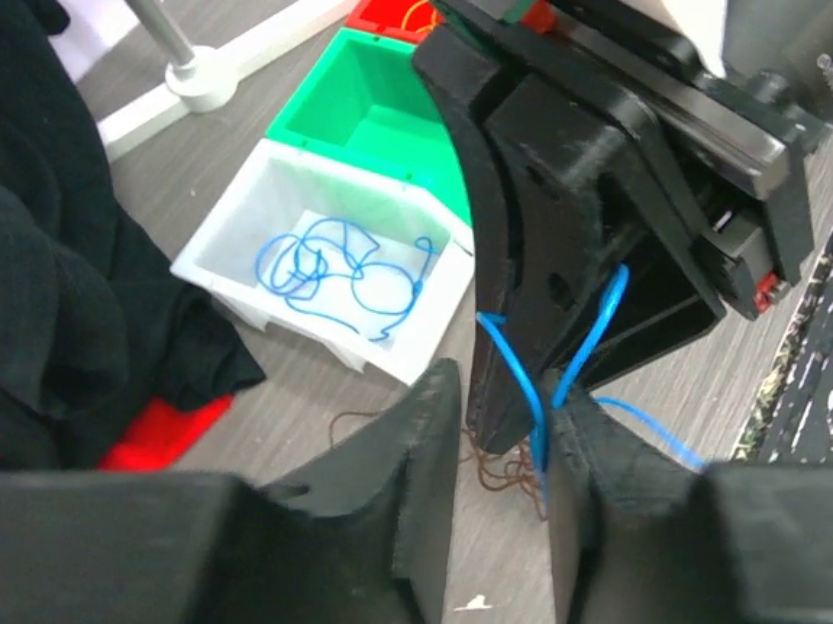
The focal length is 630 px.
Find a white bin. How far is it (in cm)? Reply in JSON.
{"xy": [293, 187], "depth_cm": 48.6}
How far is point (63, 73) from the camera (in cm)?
48.9
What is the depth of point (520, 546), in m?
0.401
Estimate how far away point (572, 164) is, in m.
0.097
